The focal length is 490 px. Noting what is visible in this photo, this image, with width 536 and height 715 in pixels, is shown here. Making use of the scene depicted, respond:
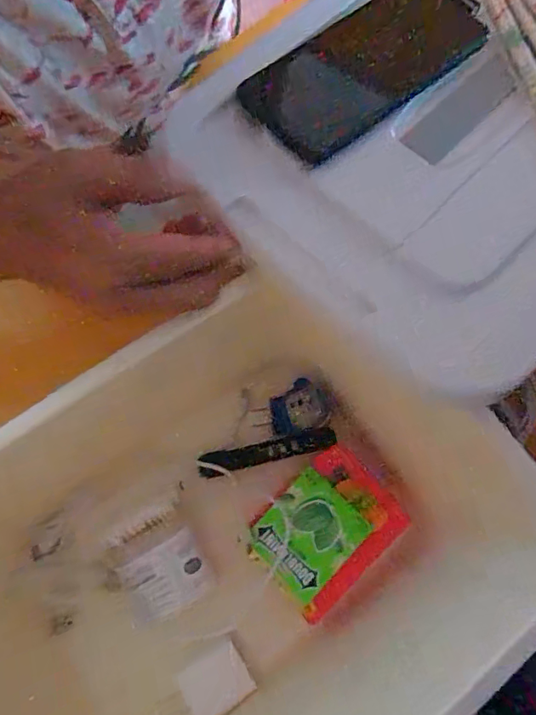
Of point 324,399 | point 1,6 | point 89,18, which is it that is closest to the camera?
point 1,6

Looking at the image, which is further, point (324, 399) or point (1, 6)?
point (324, 399)

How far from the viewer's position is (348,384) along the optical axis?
366 mm

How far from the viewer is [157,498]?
1.230 feet

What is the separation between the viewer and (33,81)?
25.6 cm

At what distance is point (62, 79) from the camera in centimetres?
27.0

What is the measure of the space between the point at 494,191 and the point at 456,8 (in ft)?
0.421

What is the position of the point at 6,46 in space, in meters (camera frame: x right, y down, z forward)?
(-0.125, -0.148, 0.232)

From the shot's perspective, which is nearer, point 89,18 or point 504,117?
point 89,18

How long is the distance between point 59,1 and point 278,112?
0.395 feet

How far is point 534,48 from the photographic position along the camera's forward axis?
0.940 feet

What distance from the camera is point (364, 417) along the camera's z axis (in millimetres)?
358

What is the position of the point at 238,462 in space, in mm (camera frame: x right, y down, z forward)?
(-24, 85, 394)

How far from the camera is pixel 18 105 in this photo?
0.850 feet

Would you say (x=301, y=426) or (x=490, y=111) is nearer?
(x=490, y=111)

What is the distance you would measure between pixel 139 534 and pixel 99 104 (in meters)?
0.294

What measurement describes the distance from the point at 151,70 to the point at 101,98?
0.134ft

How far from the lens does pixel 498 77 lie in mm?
286

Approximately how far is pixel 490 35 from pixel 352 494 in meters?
0.308

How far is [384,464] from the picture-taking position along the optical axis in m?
0.344

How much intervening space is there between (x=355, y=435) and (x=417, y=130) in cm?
20.5

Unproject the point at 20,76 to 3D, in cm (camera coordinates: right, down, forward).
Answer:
(-12.6, -14.4, 24.8)

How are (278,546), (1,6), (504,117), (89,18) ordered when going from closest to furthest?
(1,6)
(89,18)
(504,117)
(278,546)
